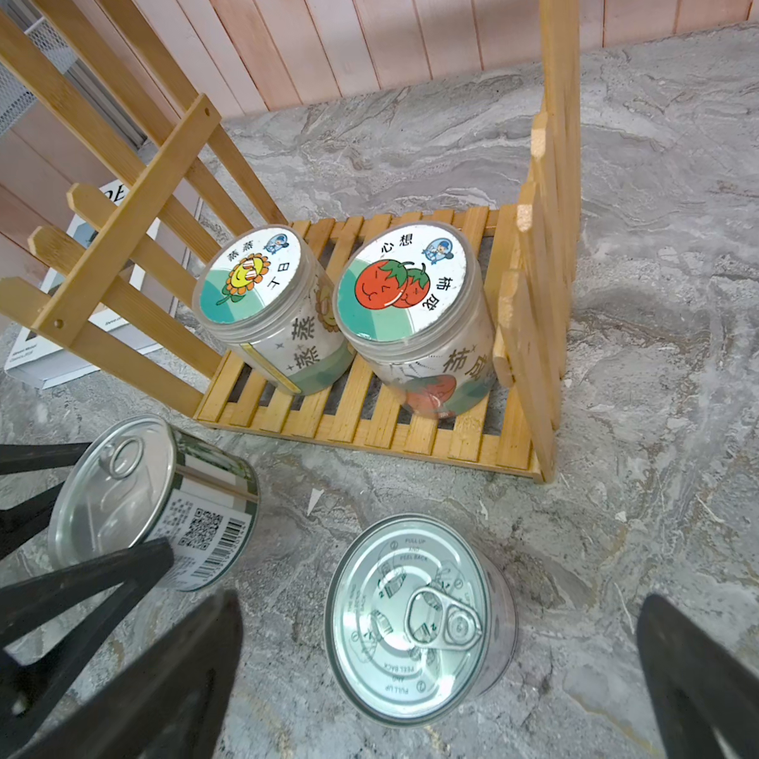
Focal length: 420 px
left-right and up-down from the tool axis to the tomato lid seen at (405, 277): 0.8 inches to the left and 1.1 inches up
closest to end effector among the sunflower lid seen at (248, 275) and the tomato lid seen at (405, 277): The tomato lid
